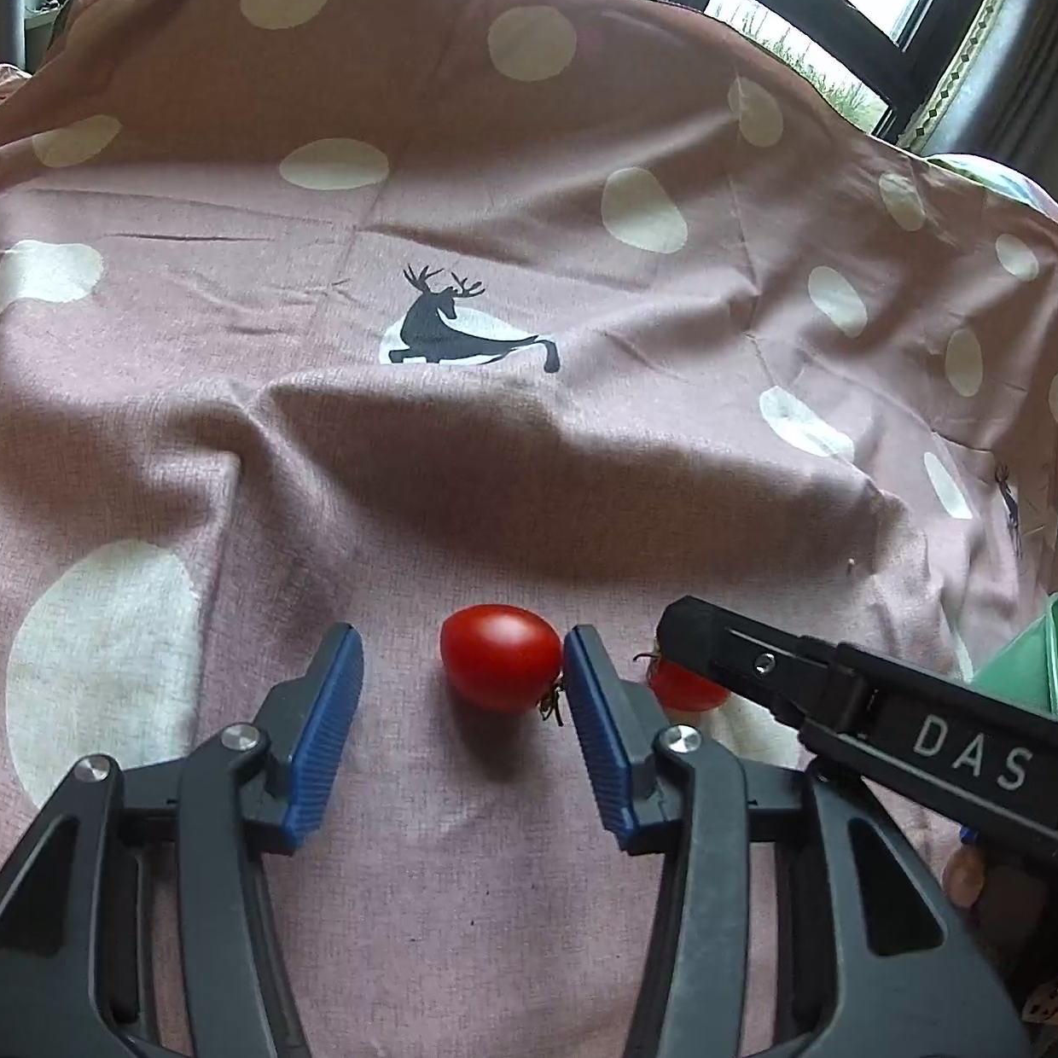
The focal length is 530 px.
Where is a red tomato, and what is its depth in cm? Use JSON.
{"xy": [500, 655], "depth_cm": 11.6}
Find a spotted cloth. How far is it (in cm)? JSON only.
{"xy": [381, 289], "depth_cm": 20.7}
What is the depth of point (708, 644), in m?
0.11
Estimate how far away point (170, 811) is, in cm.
6.0
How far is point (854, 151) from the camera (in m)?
0.32
